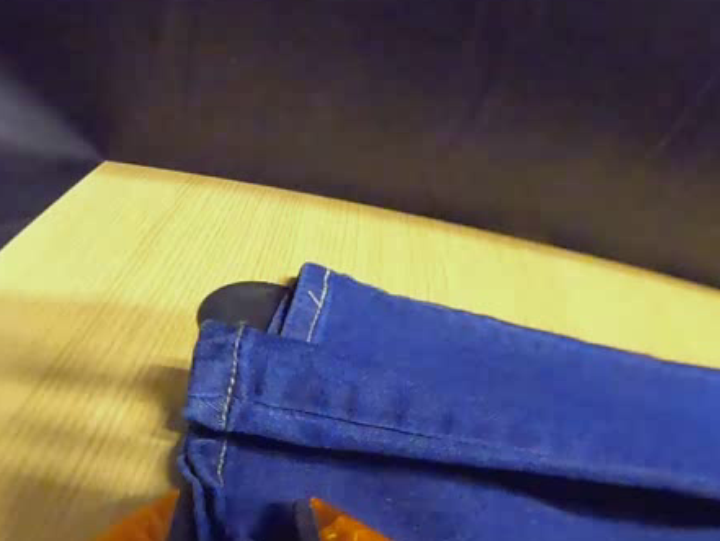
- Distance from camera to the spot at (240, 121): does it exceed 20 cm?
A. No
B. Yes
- B
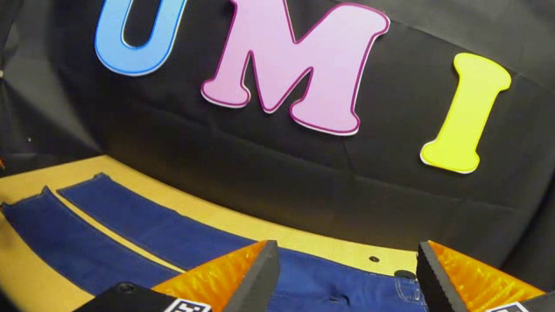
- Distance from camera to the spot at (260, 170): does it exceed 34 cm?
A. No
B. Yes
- B
